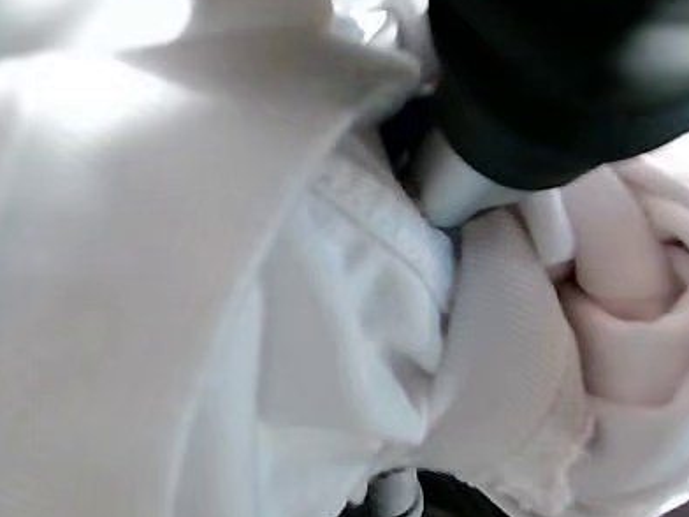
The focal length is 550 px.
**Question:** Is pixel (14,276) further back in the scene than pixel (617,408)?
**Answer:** no

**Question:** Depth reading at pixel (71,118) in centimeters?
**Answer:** roughly 7.6 centimetres

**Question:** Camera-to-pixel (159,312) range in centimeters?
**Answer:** roughly 7.9 centimetres

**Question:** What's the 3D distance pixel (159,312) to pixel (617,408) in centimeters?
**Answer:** roughly 8.0 centimetres

